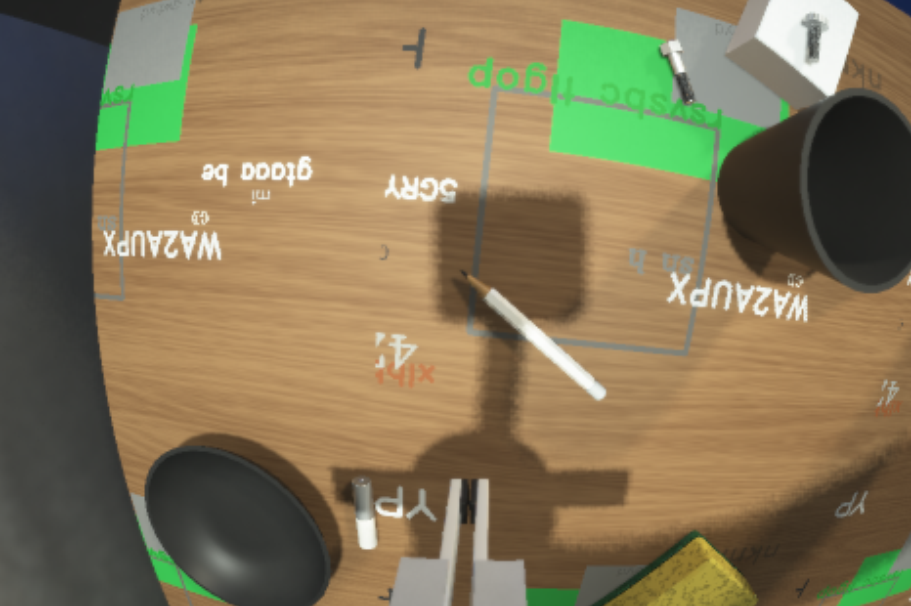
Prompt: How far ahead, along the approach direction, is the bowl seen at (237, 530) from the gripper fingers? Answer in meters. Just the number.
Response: 0.047

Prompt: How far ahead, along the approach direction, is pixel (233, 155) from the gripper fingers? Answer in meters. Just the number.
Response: 0.061

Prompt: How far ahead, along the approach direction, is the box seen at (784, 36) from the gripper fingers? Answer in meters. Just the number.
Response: 0.037

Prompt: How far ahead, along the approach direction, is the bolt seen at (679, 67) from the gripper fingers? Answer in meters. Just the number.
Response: 0.060

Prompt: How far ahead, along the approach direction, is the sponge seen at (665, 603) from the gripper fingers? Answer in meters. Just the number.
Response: 0.025

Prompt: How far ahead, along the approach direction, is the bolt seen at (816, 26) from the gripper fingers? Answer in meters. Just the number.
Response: 0.030

